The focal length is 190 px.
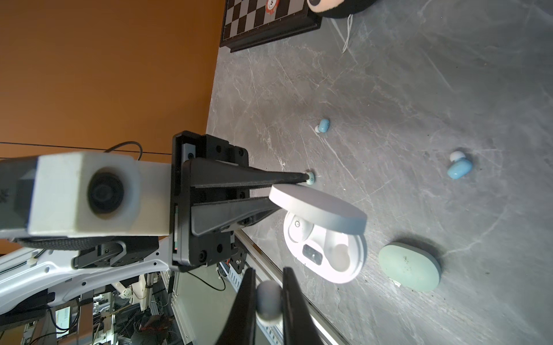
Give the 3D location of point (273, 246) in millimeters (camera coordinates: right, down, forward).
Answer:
(6, 161, 418)

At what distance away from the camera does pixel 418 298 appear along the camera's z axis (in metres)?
0.232

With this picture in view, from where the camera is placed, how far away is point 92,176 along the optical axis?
0.084m

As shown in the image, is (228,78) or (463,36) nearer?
(463,36)

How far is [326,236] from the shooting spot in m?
0.121

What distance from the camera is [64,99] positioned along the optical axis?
493 millimetres

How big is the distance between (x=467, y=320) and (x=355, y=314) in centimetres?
12.8

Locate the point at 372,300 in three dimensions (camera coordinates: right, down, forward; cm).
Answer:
(14.3, 17.5, 27.1)

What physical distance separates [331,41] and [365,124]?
15.2 cm

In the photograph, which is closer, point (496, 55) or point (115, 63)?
point (496, 55)

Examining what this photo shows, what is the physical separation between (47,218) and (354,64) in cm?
35.3

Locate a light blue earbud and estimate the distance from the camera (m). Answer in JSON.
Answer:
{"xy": [459, 169], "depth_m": 0.200}

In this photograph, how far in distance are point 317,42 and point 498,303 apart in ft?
1.296

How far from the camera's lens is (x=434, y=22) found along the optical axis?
23.0 centimetres

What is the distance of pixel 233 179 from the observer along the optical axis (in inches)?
5.25

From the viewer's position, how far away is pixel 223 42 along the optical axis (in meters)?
0.532

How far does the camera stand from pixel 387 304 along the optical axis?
0.841 ft

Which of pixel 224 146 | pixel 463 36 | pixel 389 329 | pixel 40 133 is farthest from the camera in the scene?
pixel 40 133
